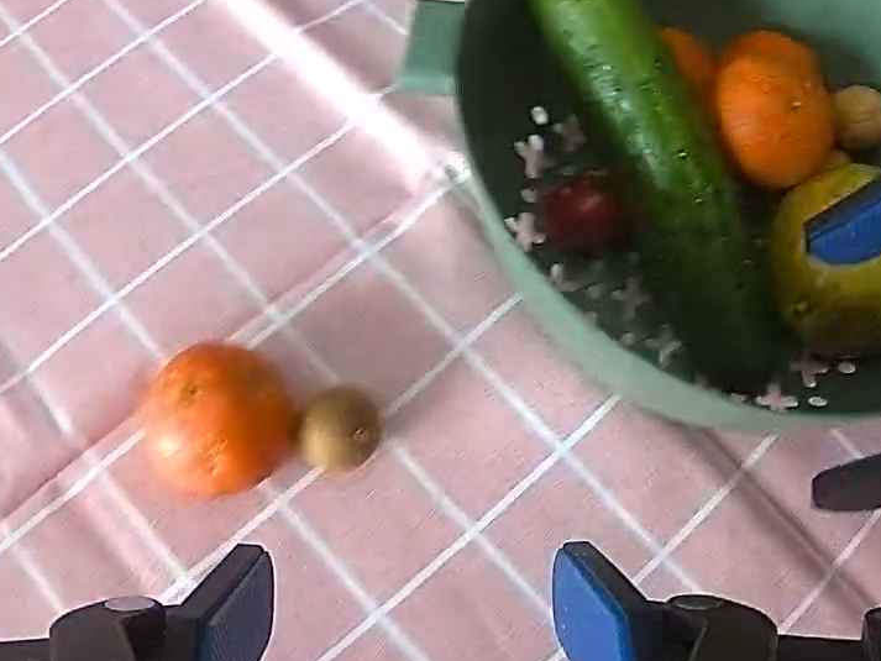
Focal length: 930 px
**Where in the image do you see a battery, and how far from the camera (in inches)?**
I'd need a view that shows the battery, and this one doesn't.

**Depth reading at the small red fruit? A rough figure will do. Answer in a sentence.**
From the viewpoint of this photo, the small red fruit is 12 inches away.

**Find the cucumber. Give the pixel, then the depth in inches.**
column 640, row 151, 11 inches

